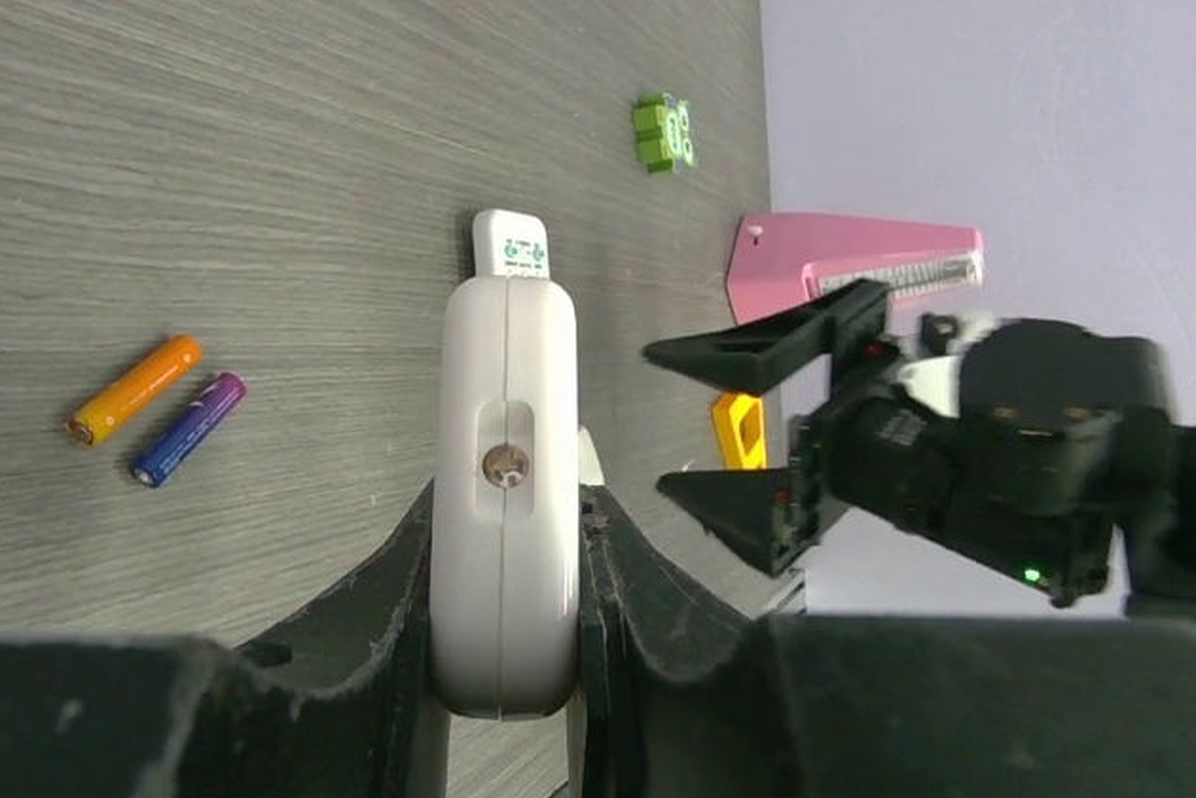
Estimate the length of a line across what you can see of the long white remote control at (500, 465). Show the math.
Actual size ≈ 1.7 cm
Opposite edges: (436, 465), (577, 465)
Size in pixels = 577 - 436 = 141 px
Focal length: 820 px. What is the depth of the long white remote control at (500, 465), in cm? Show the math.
Distance = focal length * actual size / size in pixels = 820 * 1.7 / 141 = 9.9 cm
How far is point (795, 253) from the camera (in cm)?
71.6
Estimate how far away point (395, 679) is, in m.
0.079
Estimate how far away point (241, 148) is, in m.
0.279
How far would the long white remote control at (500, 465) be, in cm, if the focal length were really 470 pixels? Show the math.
Distance = focal length * actual size / size in pixels = 470 * 1.7 / 141 = 5.7 cm
